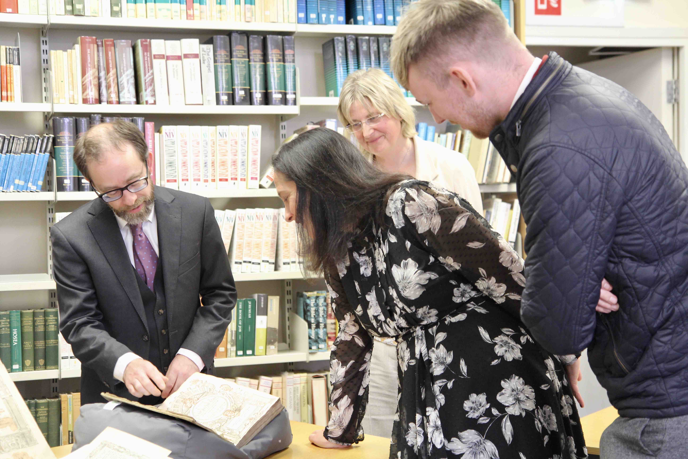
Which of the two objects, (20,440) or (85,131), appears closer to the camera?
(20,440)

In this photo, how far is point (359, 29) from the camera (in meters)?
3.20

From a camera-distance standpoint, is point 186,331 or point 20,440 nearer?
point 20,440

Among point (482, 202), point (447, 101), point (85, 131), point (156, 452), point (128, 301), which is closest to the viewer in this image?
point (447, 101)

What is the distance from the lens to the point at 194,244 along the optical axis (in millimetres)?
2064

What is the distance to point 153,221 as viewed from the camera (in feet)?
6.77

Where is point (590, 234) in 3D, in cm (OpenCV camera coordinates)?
(35, 1, 89)

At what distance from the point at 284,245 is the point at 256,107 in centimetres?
69

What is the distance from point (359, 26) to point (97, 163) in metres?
1.75

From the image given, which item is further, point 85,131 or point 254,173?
point 254,173

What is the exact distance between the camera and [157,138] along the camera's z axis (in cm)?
297

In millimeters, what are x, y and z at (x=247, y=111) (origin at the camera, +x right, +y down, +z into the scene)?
(-475, -577, 3035)

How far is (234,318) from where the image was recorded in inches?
121

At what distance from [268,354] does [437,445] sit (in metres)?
1.95

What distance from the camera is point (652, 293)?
2.95ft

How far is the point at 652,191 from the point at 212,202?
2.60 metres

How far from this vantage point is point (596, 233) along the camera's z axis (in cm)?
89

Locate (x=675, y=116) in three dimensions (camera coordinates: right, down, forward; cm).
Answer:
(205, -70, 382)

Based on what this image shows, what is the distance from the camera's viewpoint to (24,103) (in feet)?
9.03

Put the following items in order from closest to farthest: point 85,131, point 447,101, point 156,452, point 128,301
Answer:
point 447,101 < point 156,452 < point 128,301 < point 85,131

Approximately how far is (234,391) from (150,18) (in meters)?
2.09

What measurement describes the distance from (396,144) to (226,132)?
100 centimetres

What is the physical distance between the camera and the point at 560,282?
0.91 m
